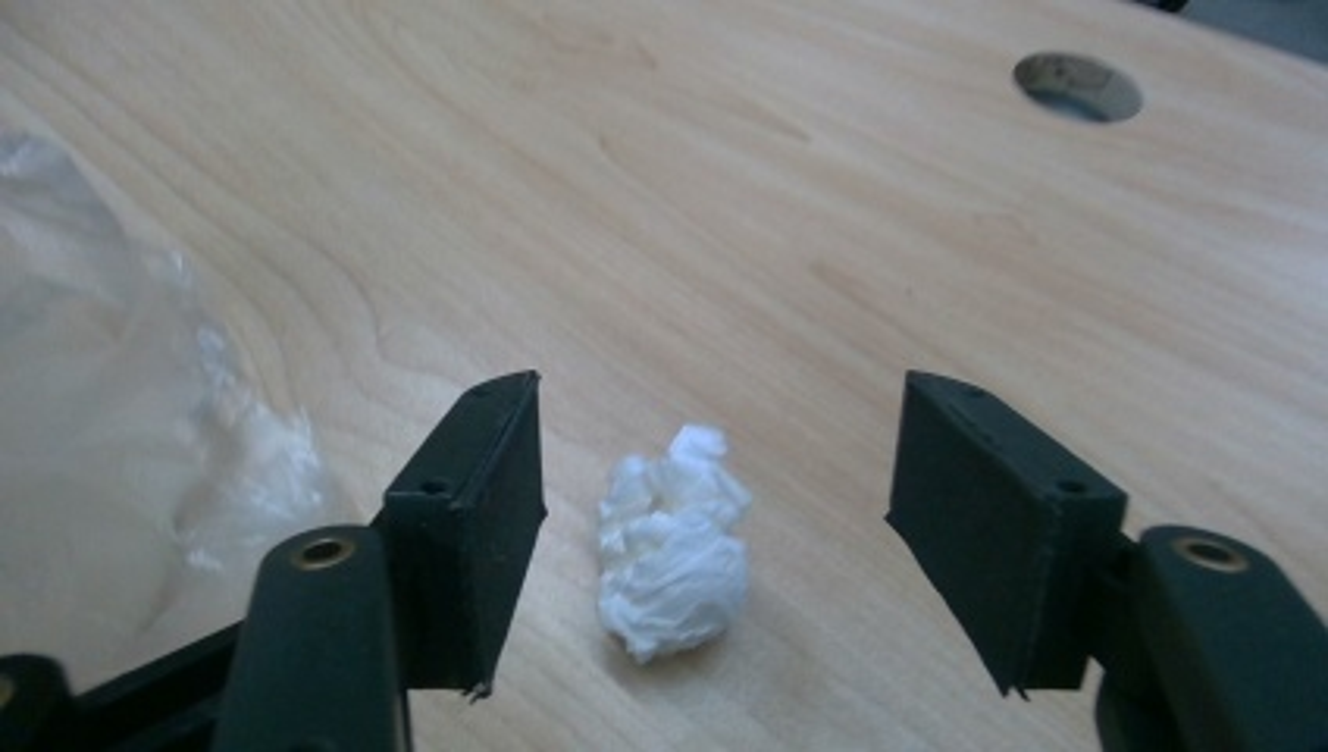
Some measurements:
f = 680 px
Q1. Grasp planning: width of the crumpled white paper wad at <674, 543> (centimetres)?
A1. 3.0

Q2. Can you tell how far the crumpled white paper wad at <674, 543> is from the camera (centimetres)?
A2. 12.9

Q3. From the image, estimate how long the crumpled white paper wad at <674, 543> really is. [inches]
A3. 1.7

